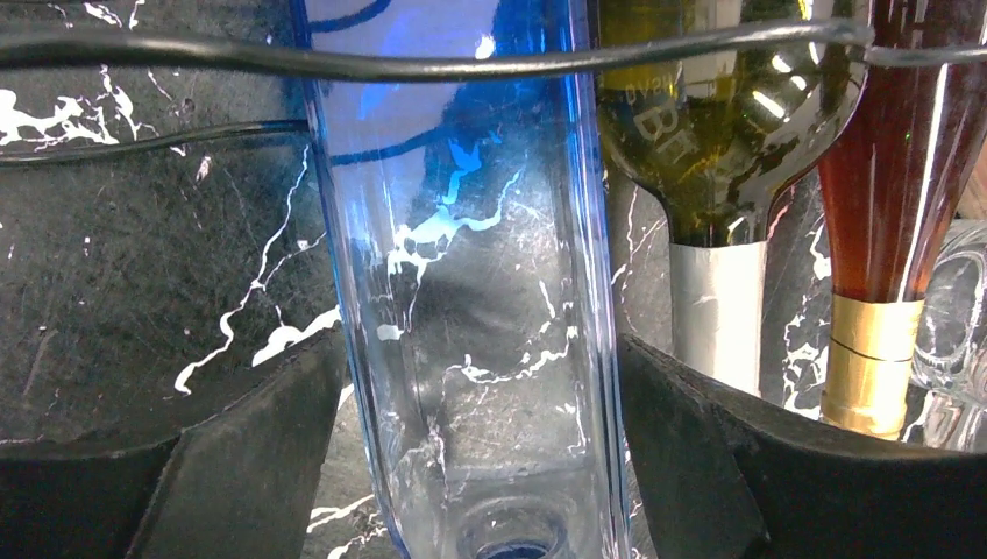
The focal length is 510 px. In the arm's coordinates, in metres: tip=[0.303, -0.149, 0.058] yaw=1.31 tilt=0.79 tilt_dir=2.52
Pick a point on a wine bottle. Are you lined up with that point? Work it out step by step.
Wine bottle: at (895, 165)
Going straight down, the gripper lands at: (452, 324)
Gap right in the image ≈ 0.151 m
Gap up in the image ≈ 0.056 m
Image right, in the arm's axes = (cos(yaw), sin(yaw)) = (cos(1.31), sin(1.31)) = (0.258, 0.966)
Image up, in the arm's axes = (-sin(yaw), cos(yaw)) = (-0.966, 0.258)
Move = gap right × image right + gap up × image up = 0.151 × (0.258, 0.966) + 0.056 × (-0.966, 0.258) = (-0.015, 0.160) m
Goal = tip + move = (0.303, -0.149) + (-0.015, 0.160) = (0.288, 0.011) m
Distance to move = √((-0.015)² + 0.160²) = 0.161 m
Lined up (within 0.02 m)? 0.161 ≥ 0.02, so no
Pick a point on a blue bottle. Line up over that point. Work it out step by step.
Blue bottle: at (461, 179)
Going straight down, the gripper lands at: (452, 324)
Gap right in the image ≈ 0.002 m
Gap up in the image ≈ 0.049 m
Image right, in the arm's axes = (cos(yaw), sin(yaw)) = (cos(1.31), sin(1.31)) = (0.258, 0.966)
Image up, in the arm's axes = (-sin(yaw), cos(yaw)) = (-0.966, 0.258)
Move = gap right × image right + gap up × image up = 0.002 × (0.258, 0.966) + 0.049 × (-0.966, 0.258) = (-0.047, 0.015) m
Goal = tip + move = (0.303, -0.149) + (-0.047, 0.015) = (0.256, -0.134) m
Distance to move = √((-0.047)² + 0.015²) = 0.049 m
Already lined up (within 0.02 m)? 0.049 ≥ 0.02, so no
